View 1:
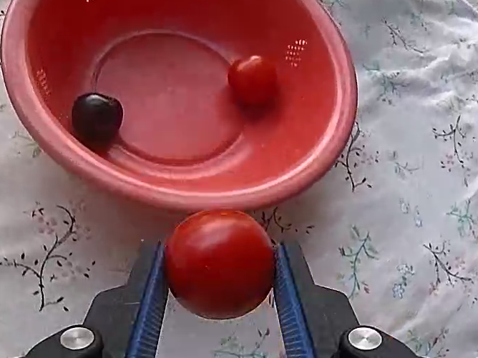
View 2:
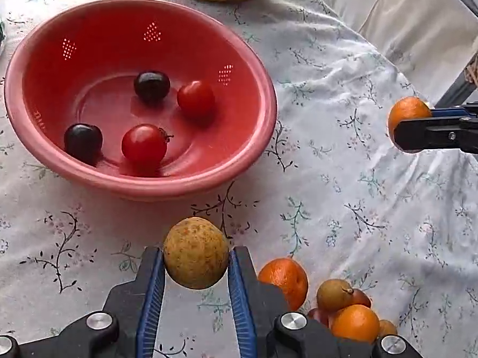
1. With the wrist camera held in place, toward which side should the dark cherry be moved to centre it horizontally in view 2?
Right.
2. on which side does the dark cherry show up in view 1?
Left.
